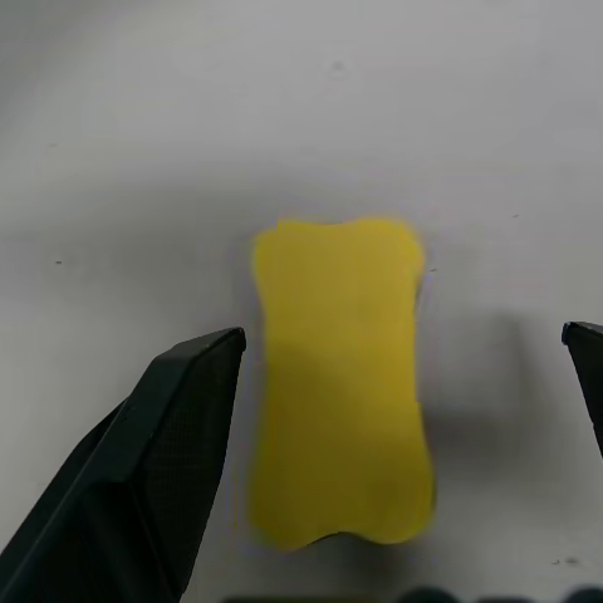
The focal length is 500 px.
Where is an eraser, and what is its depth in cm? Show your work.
Position in the image: (341, 378)
Endpoints: (338, 224), (342, 532)
Size in pixels = √((342 − 338)² + (532 − 224)²) = 308 px
Actual size ≈ 6.3 cm
Depth = focal length × actual size ÷ size in pixels = 500 × 6.3 ÷ 308 = 10.2 cm
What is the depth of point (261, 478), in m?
0.091
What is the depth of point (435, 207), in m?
0.133
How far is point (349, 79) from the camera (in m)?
0.154
